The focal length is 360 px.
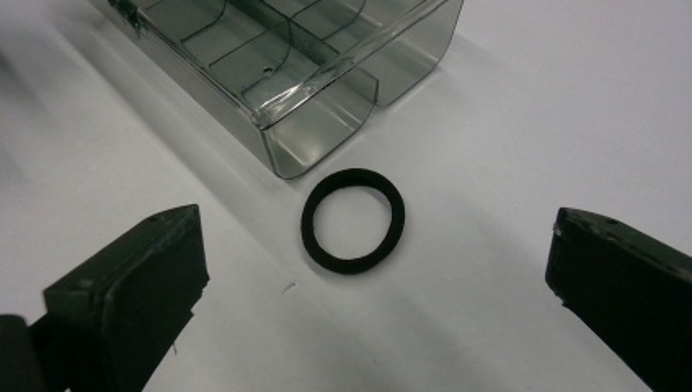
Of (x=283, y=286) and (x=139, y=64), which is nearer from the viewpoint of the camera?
(x=283, y=286)

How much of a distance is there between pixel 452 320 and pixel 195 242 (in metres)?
0.099

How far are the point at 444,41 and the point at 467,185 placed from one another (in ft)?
0.255

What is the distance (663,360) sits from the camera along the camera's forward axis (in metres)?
0.061

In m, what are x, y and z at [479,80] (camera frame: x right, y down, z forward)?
(0.073, -0.063, 0.194)

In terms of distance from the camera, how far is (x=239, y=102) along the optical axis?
4.95 inches

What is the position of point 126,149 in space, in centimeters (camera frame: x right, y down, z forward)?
(-10.7, -2.2, 17.2)

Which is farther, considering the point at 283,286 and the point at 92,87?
the point at 92,87

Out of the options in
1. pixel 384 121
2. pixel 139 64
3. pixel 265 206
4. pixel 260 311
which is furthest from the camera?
pixel 139 64

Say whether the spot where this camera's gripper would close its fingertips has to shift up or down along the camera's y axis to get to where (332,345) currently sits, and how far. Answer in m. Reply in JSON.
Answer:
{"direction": "down", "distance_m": 0.048}

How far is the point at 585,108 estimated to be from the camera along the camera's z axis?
0.606 feet

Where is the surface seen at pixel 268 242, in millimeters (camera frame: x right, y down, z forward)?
(-32, 20, 149)

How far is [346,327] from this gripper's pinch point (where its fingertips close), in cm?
4.8

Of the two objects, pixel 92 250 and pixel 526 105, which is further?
pixel 526 105

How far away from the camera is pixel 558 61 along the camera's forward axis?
0.662 ft

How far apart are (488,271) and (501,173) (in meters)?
0.049

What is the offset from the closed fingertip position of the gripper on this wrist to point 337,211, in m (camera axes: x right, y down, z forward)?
(-0.012, 0.001, 0.043)

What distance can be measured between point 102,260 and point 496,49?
8.58 inches

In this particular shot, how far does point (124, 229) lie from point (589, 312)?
166mm

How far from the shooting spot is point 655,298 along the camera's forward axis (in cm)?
6.1

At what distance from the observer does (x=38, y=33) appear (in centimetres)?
21.3

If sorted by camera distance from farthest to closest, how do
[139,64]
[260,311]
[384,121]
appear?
[139,64] → [384,121] → [260,311]

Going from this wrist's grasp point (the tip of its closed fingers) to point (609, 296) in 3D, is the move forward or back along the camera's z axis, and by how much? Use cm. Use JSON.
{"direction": "back", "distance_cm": 4.3}

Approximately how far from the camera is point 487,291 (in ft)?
0.456

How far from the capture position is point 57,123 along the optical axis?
0.590 ft

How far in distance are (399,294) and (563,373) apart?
63mm

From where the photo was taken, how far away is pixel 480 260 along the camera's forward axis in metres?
0.145
